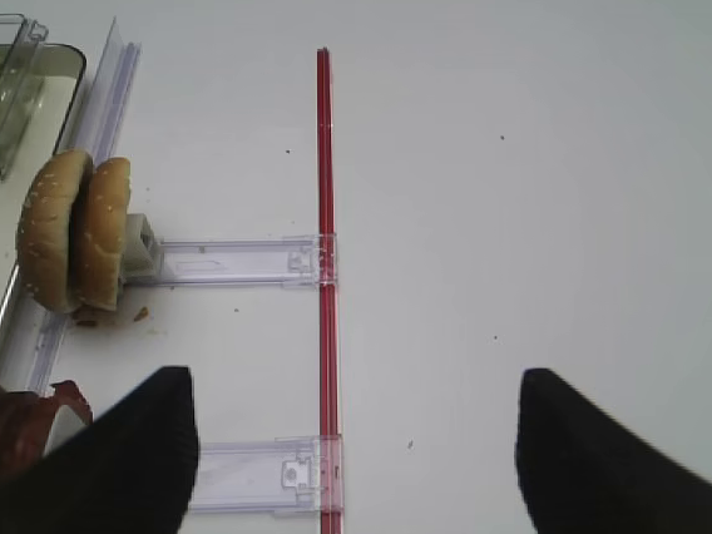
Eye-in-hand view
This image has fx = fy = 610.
**how far is it the surface at [255, 266] to the surface at [387, 148]**
Around 0.145 m, point to point.

**What's the length of the vector from the surface at [266, 460] to the surface at [194, 114]?**
Approximately 0.282 m.

**How far is the surface at [484, 489] from the surface at [563, 493]?**
Roughly 0.248 m.

**Does the surface at [266, 460] appear deeper in the image than the surface at [194, 114]? True or false?**
false

**Could you estimate how far the surface at [255, 266] is from the camera?**
About 0.403 m from the camera.

